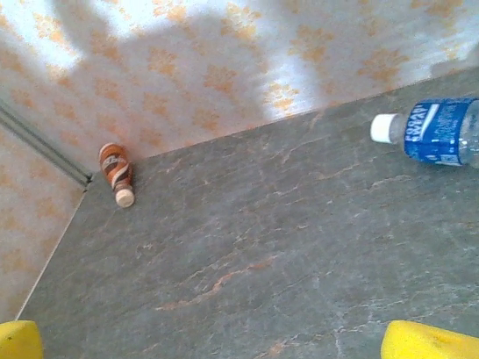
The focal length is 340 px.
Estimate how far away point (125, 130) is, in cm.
69.4
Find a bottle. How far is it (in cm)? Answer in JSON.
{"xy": [444, 131], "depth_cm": 30.6}
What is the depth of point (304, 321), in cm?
34.0
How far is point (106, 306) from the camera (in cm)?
52.6
